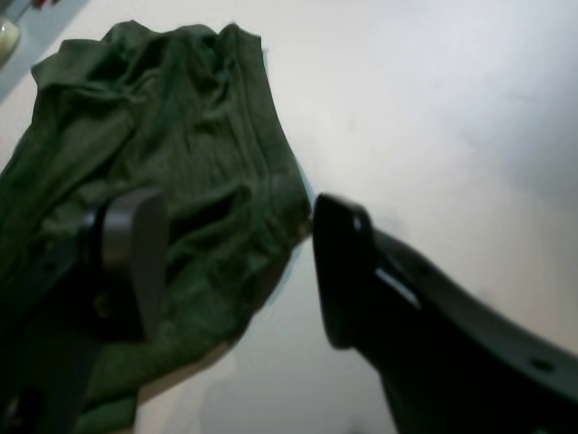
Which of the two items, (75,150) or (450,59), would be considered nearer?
(450,59)

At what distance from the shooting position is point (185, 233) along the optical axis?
213mm

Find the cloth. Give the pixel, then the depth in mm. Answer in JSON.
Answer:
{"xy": [156, 156], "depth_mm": 249}

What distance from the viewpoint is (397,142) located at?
0.621 feet

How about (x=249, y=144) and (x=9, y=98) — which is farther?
(x=9, y=98)

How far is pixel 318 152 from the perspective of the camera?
20.4 centimetres

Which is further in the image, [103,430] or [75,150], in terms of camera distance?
[75,150]

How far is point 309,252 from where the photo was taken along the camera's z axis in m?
0.188

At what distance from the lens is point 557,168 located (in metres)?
0.160

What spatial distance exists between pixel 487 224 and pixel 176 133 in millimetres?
190

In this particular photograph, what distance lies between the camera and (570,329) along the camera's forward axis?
0.462 feet

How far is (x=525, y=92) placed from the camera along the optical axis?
0.175 meters

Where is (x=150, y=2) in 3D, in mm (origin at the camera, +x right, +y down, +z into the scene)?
(-125, -193, 321)

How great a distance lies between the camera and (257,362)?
0.177 m

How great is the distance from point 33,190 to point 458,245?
31.6 cm

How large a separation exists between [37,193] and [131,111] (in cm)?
11.0

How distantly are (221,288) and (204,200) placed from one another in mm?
53

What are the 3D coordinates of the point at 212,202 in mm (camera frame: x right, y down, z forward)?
(-44, -8, 209)
